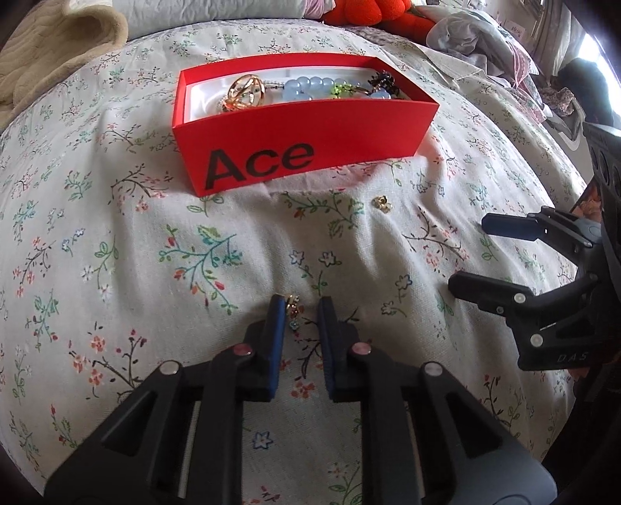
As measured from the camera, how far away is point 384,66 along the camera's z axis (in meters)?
0.165

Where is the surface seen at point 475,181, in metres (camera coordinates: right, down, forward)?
(0.176, -0.064, 0.186)

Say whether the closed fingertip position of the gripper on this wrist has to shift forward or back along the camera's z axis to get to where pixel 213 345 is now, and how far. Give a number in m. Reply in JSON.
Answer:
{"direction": "back", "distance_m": 0.030}

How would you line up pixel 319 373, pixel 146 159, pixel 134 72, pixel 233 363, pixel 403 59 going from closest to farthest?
pixel 233 363, pixel 319 373, pixel 146 159, pixel 134 72, pixel 403 59

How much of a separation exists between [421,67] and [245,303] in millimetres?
580

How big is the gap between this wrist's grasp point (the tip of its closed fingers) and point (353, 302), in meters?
0.030

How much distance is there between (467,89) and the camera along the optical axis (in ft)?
1.146

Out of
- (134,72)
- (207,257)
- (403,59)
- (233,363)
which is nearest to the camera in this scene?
(233,363)

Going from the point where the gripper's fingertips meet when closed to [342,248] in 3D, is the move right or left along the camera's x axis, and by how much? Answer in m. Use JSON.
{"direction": "right", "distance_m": 0.024}

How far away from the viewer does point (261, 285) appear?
0.121m

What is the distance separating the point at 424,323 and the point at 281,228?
3.69 inches

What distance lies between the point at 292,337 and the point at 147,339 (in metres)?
0.075

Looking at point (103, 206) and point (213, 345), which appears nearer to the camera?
point (213, 345)

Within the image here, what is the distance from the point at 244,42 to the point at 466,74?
494mm

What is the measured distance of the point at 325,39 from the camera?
0.330 metres

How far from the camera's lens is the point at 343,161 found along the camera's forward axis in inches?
6.44

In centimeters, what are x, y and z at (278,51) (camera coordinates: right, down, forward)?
(-3.7, -33.0, 30.8)

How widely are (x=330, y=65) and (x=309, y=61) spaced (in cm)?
2.1

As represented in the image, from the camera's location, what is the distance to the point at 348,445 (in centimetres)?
7.8

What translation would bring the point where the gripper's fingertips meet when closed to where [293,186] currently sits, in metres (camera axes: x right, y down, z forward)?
(-0.004, -0.073, 0.024)

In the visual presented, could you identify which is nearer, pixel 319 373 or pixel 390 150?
pixel 319 373

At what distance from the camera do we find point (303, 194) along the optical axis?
147mm

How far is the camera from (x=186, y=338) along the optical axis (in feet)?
0.330

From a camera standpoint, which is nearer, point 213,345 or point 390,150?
point 213,345

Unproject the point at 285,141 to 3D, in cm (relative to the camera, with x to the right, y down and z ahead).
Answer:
(-0.9, -6.0, 13.2)

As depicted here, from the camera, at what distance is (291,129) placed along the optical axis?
0.407 feet

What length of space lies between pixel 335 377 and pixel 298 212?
99 millimetres
